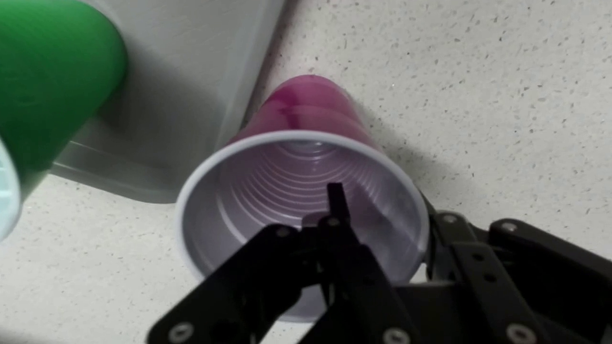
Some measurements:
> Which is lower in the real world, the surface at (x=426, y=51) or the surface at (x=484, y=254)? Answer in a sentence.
The surface at (x=426, y=51) is lower.
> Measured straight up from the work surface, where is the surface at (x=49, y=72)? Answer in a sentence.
Its height is 8.1cm.
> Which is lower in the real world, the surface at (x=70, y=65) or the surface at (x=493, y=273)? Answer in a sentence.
The surface at (x=70, y=65) is lower.
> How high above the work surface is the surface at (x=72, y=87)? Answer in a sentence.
It's 7.0cm up.
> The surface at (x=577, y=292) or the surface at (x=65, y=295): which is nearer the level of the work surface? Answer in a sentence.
It's the surface at (x=65, y=295).
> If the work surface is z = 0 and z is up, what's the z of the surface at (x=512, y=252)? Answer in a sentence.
Its height is 12.7cm.
